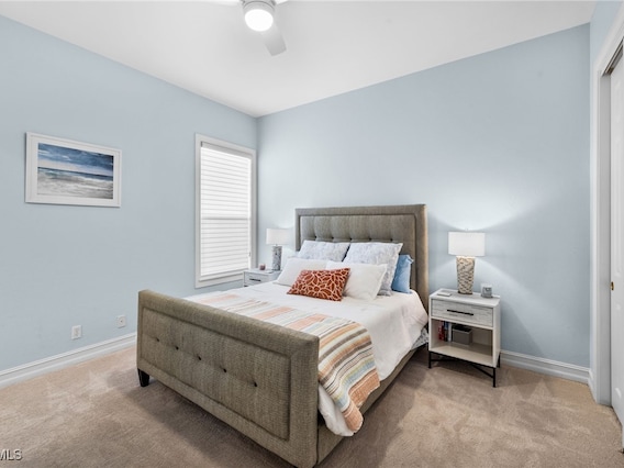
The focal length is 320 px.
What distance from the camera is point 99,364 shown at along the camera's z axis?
2.77 m

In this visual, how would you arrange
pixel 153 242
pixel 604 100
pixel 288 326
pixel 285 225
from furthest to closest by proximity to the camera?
pixel 285 225 > pixel 153 242 > pixel 604 100 > pixel 288 326

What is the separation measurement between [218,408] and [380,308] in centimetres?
134

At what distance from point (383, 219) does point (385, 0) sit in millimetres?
1885

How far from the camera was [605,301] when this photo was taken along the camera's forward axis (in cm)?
227

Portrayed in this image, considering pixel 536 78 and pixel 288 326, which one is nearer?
pixel 288 326

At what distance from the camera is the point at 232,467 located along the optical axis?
1.64m

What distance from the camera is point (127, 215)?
3.15m

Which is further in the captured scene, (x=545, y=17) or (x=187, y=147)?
(x=187, y=147)

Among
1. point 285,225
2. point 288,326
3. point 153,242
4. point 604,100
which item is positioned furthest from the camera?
point 285,225

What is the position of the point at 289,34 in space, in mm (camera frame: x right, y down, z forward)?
(-191, -1647, 2625)

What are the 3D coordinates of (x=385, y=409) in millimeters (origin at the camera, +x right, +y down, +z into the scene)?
(492, 1193, 2191)

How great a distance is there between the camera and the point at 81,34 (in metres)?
2.59

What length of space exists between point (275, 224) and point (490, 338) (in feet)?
9.35

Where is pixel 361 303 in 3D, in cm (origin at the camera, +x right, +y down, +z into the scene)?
(40, 57, 260)

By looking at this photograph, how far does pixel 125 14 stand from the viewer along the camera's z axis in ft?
7.72

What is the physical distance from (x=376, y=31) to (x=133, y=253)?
3.05 meters

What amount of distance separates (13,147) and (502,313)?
432cm

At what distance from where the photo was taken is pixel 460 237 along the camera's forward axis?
277cm

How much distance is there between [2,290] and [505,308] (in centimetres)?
417

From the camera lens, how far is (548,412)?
2.19 metres

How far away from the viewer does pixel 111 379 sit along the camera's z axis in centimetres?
251

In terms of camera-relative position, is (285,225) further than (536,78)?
Yes
